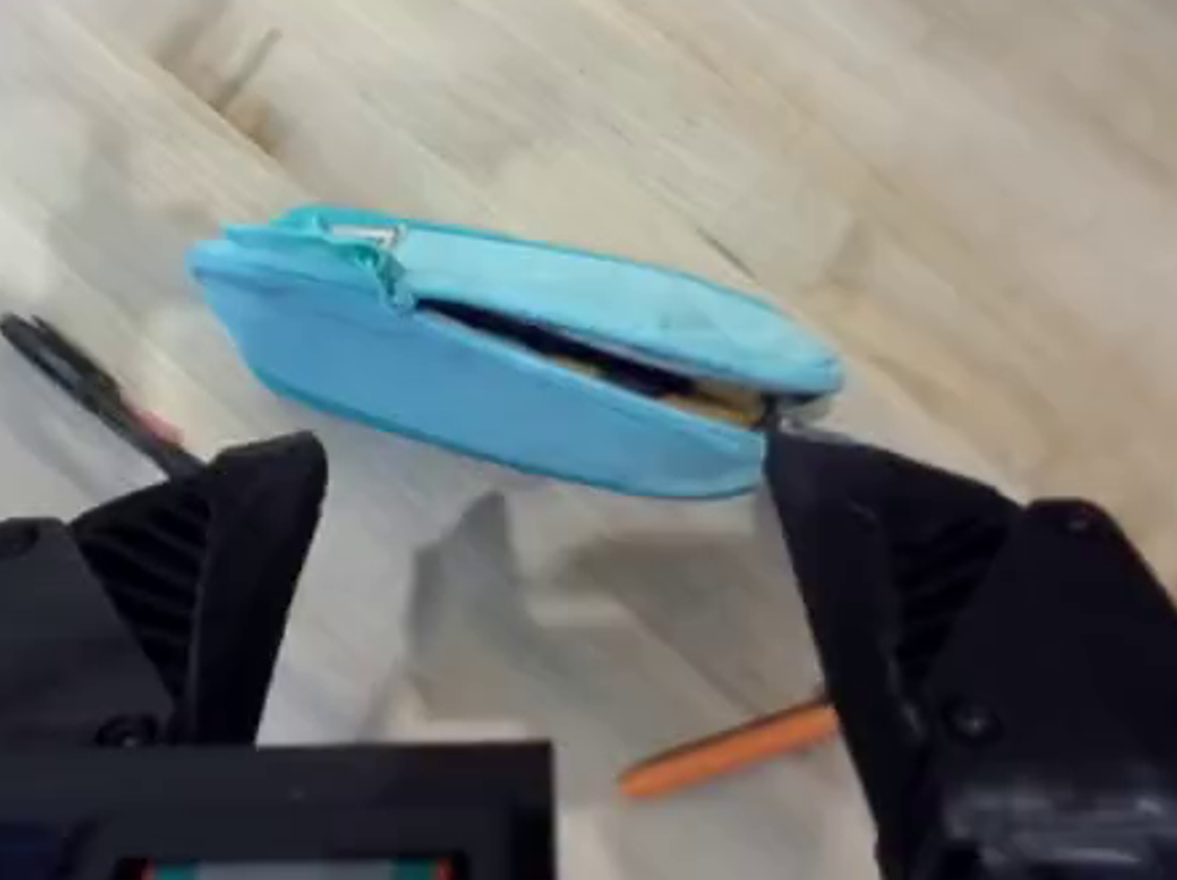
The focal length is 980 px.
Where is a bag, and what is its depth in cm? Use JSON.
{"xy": [564, 361], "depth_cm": 33.4}
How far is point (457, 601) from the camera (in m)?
0.388
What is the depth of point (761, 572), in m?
0.382
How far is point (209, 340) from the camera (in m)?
0.410
